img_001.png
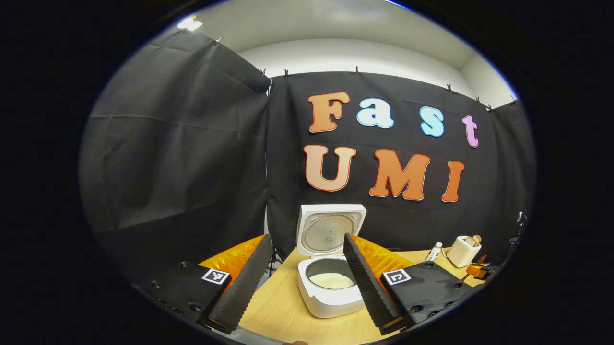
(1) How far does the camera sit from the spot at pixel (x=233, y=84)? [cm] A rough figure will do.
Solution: 67 centimetres.
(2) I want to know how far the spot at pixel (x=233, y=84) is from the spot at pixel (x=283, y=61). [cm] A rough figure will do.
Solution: 63 centimetres.
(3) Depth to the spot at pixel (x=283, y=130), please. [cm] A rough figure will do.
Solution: 99 centimetres.
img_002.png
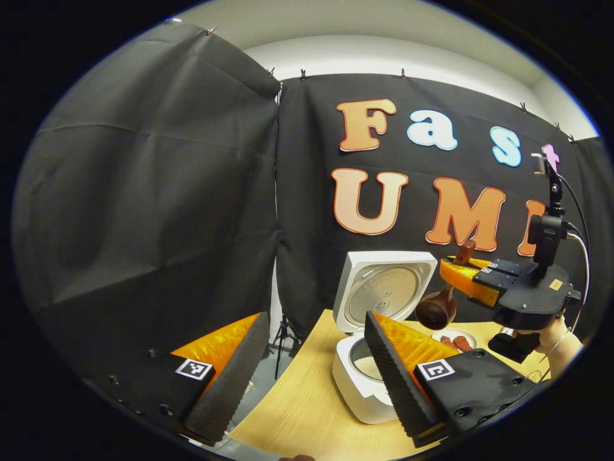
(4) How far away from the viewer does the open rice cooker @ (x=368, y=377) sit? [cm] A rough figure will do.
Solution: 30 centimetres.
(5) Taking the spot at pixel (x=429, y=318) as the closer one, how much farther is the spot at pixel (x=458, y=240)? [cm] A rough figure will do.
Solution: 41 centimetres.
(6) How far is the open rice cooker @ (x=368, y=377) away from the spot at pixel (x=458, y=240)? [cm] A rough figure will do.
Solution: 68 centimetres.
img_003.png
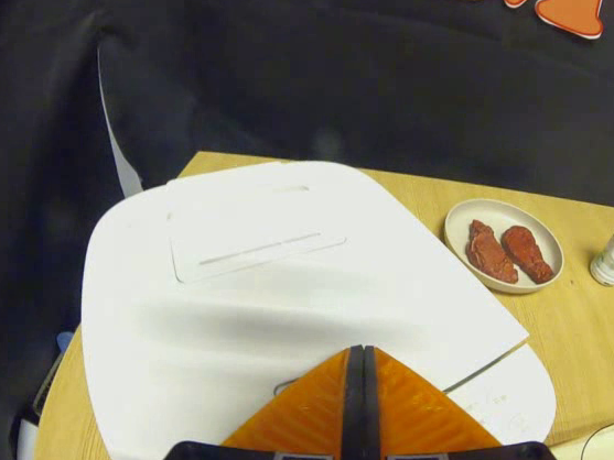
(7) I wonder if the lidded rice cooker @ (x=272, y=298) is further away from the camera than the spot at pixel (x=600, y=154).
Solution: No.
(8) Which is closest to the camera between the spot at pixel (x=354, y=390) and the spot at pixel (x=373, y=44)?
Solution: The spot at pixel (x=354, y=390).
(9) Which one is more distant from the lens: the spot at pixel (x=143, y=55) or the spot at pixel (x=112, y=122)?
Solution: The spot at pixel (x=112, y=122).
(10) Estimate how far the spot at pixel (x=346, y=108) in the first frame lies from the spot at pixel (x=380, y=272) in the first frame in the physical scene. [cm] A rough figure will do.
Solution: 96 centimetres.
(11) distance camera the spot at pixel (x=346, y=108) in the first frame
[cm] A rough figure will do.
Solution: 85 centimetres.
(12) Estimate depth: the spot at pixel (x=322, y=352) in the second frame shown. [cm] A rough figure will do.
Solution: 55 centimetres.
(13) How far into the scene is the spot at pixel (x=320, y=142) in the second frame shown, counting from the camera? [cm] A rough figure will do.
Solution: 86 centimetres.
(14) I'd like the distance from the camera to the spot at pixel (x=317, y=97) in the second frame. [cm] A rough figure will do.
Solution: 82 centimetres.
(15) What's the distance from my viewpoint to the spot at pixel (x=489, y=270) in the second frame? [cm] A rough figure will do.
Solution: 14 centimetres.
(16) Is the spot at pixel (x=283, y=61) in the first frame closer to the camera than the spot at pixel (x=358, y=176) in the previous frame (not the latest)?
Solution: No.
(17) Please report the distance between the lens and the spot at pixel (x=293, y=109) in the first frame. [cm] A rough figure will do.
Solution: 97 centimetres.
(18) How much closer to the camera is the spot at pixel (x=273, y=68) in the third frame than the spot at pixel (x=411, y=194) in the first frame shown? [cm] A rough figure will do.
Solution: 16 centimetres.
